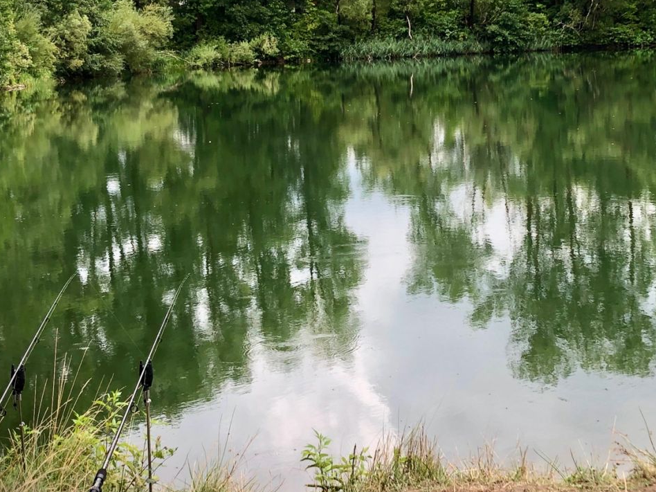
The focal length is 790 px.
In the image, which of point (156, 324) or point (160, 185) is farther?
point (160, 185)

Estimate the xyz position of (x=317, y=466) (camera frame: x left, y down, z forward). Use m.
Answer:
(0.04, 1.09, 4.08)

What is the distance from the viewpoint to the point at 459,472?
4.04 metres

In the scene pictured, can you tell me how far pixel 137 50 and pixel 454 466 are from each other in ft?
108

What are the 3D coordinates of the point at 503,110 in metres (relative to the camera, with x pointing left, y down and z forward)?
(-4.14, -3.20, 18.22)

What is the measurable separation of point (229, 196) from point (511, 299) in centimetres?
558

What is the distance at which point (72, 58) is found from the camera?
3167cm

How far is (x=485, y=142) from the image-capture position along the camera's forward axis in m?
14.4

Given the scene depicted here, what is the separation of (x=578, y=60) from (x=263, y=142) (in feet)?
73.9

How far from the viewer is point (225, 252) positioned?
28.4ft

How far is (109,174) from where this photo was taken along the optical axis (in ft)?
43.6

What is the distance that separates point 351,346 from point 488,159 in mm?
7483

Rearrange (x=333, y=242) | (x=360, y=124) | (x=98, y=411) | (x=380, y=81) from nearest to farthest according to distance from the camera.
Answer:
(x=98, y=411), (x=333, y=242), (x=360, y=124), (x=380, y=81)

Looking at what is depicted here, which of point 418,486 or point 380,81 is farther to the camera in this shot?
point 380,81

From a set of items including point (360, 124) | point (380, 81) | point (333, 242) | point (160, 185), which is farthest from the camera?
point (380, 81)

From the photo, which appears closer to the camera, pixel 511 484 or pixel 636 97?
pixel 511 484

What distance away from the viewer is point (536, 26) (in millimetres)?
40161

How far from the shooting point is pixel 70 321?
22.9 ft

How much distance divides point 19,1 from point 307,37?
1664cm

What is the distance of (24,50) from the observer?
2744 centimetres

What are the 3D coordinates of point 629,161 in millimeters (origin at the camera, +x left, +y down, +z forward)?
(-4605, -1279, 11658)

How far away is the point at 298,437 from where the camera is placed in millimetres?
4854

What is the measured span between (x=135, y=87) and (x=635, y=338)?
87.1ft
